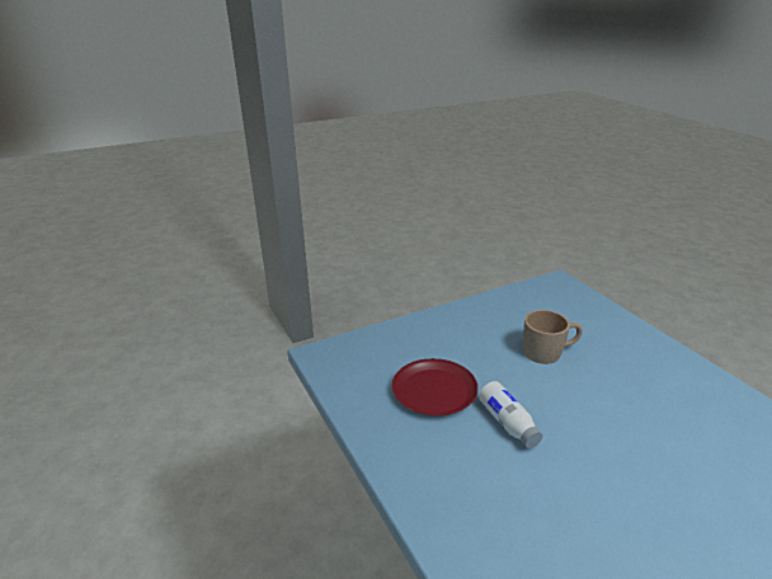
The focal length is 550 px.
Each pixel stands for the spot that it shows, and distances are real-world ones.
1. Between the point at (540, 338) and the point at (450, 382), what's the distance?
17.6 centimeters
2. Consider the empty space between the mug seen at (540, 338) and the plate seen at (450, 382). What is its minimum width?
12.1 centimeters
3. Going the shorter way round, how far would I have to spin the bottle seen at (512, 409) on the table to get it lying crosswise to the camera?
66 deg
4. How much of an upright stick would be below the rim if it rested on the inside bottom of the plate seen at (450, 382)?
1.2 centimeters
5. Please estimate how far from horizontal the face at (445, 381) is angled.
0 deg
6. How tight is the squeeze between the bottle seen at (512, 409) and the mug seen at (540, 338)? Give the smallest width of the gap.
11.9 centimeters
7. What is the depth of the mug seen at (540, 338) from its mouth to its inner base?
6.6 centimeters
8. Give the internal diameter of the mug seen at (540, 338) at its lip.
7.0 centimeters
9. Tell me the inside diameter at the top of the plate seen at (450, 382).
13.8 centimeters
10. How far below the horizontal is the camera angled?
31 deg
